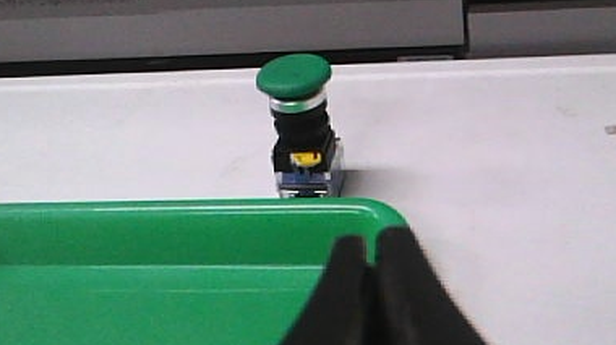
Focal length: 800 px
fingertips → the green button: 285 mm.
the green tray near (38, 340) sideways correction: 152 mm left.
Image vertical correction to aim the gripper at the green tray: Down.
